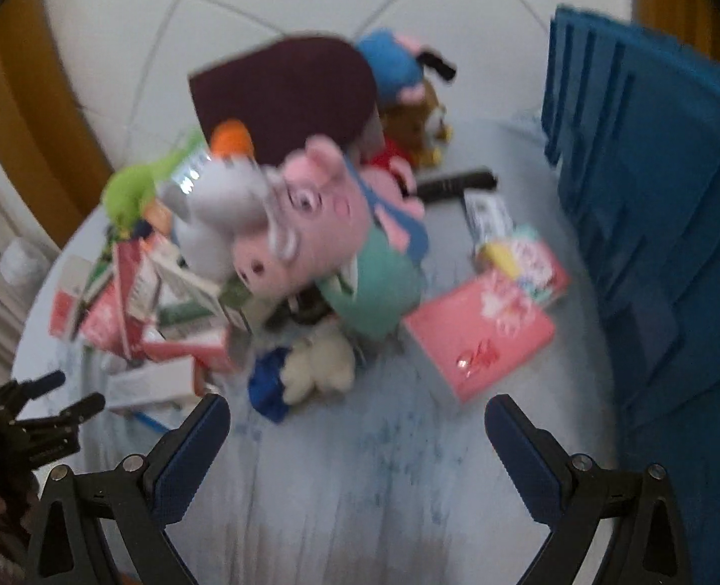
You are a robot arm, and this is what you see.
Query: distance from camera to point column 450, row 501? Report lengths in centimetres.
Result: 20.3 centimetres.
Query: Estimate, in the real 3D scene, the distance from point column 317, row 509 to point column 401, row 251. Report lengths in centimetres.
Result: 22.9 centimetres.
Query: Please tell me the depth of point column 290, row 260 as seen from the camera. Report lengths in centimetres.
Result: 17.9 centimetres.
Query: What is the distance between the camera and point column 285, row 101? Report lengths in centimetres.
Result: 25.1 centimetres.
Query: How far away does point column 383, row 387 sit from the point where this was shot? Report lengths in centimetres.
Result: 27.2 centimetres.
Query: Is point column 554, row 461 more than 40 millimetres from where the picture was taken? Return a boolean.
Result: True
